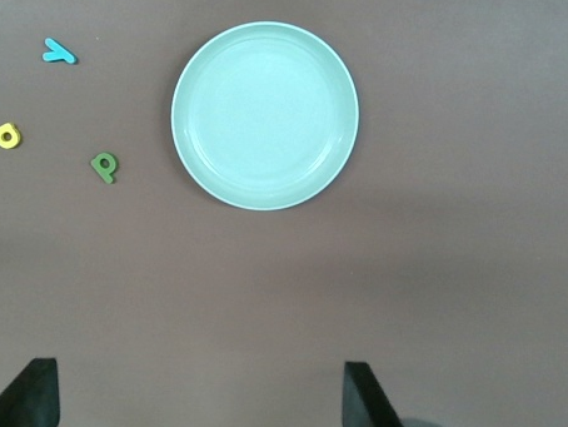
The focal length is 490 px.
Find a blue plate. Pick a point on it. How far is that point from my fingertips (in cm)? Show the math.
Where the fingertips would meet: pixel (205, 372), depth ~ 16.4 cm
Blue plate: pixel (265, 105), depth ~ 52.8 cm
Forward = object depth - fingertip depth = 52.8 - 16.4 = 36.4 cm
Right of the fingertips ~ 4.2 cm
Down from the fingertips ~ -15.8 cm
Total distance = sqrt(forward**2 + right**2 + down**2) = sqrt(36.4**2 + 4.2**2 + (-15.8)**2) = 39.9 cm
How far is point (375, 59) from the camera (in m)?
0.52
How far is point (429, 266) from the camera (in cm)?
58.5
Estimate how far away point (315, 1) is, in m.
0.51
